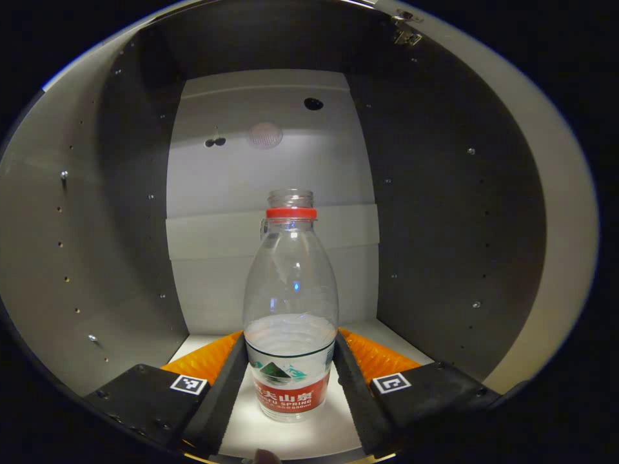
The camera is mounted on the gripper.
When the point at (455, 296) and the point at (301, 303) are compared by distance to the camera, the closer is the point at (301, 303).
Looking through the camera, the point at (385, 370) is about 0.08 m away.
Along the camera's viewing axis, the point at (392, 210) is 0.28 m out.
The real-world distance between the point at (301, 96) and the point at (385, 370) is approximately 0.43 m.
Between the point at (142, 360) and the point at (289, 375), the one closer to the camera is the point at (289, 375).
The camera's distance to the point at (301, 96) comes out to 0.31 m.
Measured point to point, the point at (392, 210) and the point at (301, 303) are 0.23 m apart.
